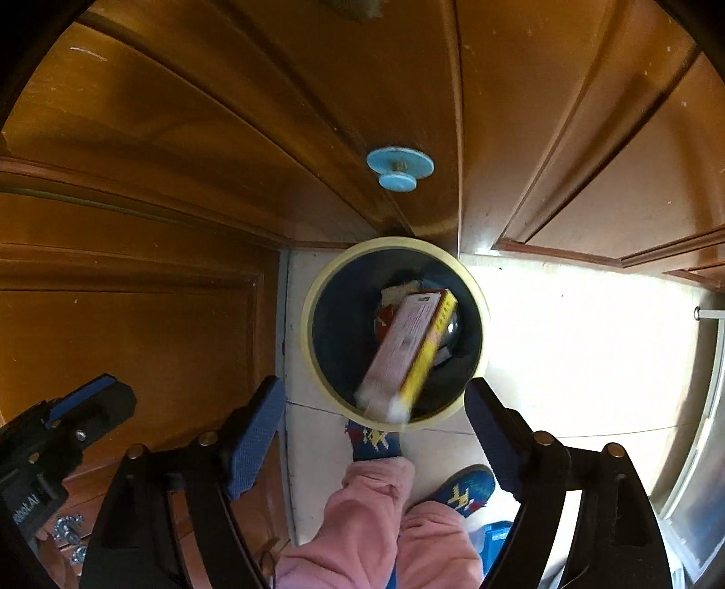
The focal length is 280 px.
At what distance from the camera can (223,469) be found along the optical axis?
0.224ft

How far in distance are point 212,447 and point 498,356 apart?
20.90 inches

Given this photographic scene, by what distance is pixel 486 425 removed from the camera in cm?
9.4

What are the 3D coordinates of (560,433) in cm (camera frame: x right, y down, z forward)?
(41.9, 27.4, 47.2)

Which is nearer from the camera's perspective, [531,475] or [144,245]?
[531,475]

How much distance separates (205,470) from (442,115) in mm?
175

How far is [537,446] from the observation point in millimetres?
70

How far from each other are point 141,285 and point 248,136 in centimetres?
30.4

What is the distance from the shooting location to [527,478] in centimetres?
6.3

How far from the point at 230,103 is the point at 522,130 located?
0.154m

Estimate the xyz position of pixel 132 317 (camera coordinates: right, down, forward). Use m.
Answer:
(-0.329, 0.014, 0.297)

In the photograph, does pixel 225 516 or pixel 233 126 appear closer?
pixel 225 516

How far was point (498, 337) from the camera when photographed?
50.6 cm

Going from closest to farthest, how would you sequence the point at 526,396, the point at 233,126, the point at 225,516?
the point at 225,516
the point at 233,126
the point at 526,396

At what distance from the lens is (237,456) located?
0.073 m

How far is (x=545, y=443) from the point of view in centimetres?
7.0

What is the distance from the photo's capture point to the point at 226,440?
0.077 m
